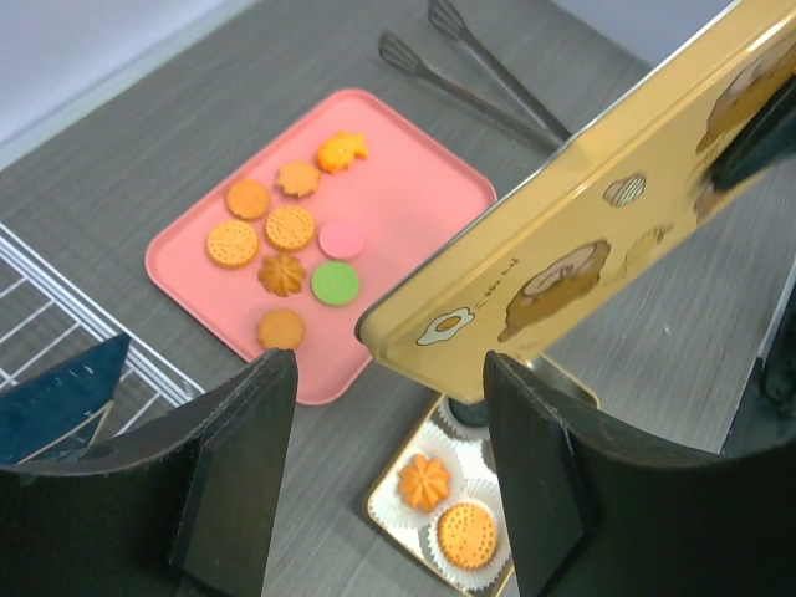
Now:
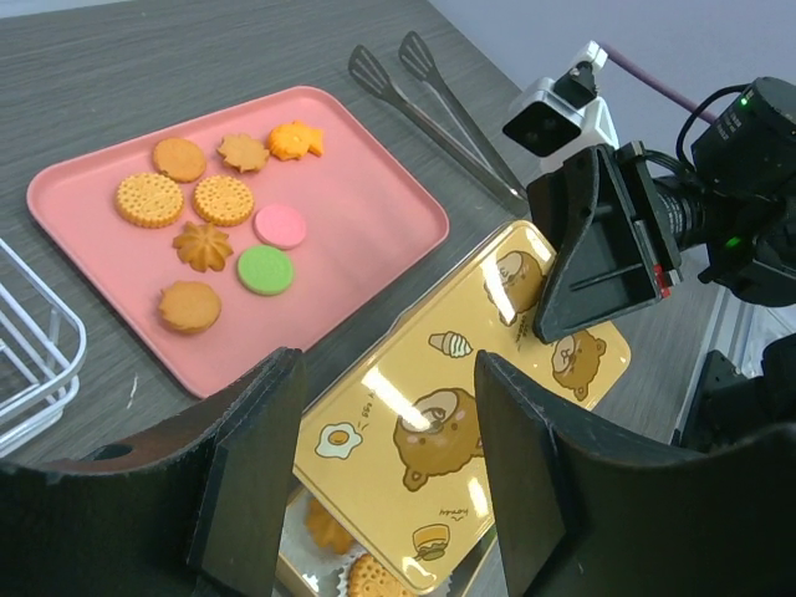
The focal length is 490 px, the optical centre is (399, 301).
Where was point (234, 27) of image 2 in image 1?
[268, 48]
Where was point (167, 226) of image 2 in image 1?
[250, 264]
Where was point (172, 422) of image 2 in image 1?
on the gripper
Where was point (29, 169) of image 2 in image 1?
[142, 240]
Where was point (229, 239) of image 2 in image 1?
[301, 262]
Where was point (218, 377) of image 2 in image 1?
[316, 386]
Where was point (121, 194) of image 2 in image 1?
[210, 246]
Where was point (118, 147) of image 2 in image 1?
[199, 204]
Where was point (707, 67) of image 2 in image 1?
out of view
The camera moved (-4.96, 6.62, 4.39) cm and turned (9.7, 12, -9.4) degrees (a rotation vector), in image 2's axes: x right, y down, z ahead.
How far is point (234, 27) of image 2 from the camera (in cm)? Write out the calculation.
Same point in image 1: (268, 48)
Lens distortion: small
With the camera's turn undone = (268, 48) rotated by (-9.7, -12, 9.4) degrees = (203, 106)
Disparity in y = 106 - 27 = 79 px
Pixels from centre = 106 - 301 = -195 px
Depth = (focal length × move down - pixels from centre × move ahead) / disparity = (490 × 6.62 - (-195) × 4.39) / 79 = (3243.8 - (-856.05)) / 79 = 4099.85 / 79 = 51.9 cm
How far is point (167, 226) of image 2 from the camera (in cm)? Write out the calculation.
Same point in image 1: (250, 264)
Lens distortion: small
With the camera's turn undone = (250, 264) rotated by (-9.7, -12, 9.4) degrees = (131, 313)
Disparity in y = 313 - 226 = 87 px
Pixels from centre = 313 - 301 = 12 px
Depth = (focal length × move down - pixels from centre × move ahead) / disparity = (490 × 6.62 - 12 × 4.39) / 87 = (3243.8 - 52.68) / 87 = 3191.12 / 87 = 36.7 cm
